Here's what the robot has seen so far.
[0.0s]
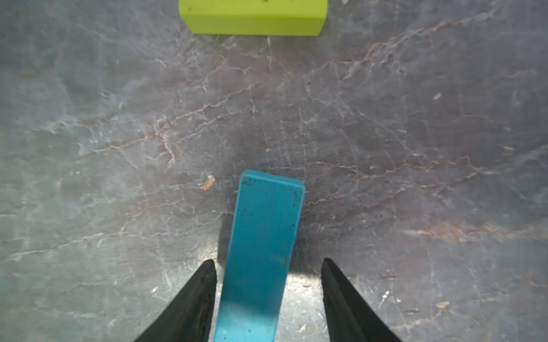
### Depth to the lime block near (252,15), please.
about 0.078m

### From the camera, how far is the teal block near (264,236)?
about 0.087m

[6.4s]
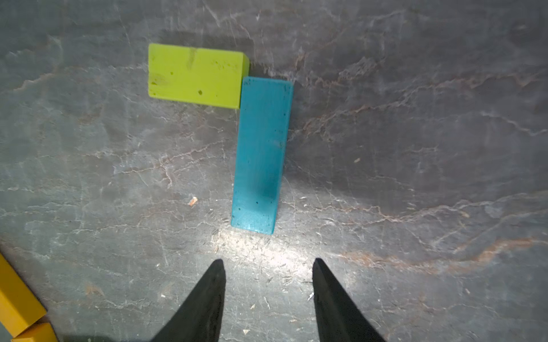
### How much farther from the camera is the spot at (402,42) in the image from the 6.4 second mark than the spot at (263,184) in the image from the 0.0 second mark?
0.025m

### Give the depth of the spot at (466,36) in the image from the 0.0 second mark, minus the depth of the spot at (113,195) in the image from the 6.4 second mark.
-0.066m

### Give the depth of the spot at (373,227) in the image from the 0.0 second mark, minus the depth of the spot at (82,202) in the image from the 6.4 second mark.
-0.062m

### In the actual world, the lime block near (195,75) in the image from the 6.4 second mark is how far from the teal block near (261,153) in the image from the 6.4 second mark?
about 0.059m

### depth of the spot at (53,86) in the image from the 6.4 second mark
about 0.149m

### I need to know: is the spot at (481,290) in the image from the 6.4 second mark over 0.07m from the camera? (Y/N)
Y

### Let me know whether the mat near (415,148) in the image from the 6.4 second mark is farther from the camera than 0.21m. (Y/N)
N

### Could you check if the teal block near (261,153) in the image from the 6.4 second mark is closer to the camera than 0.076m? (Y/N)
N

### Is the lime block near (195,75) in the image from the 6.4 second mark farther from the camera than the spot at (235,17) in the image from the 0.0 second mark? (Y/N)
Y

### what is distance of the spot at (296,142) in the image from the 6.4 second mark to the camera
about 0.128m

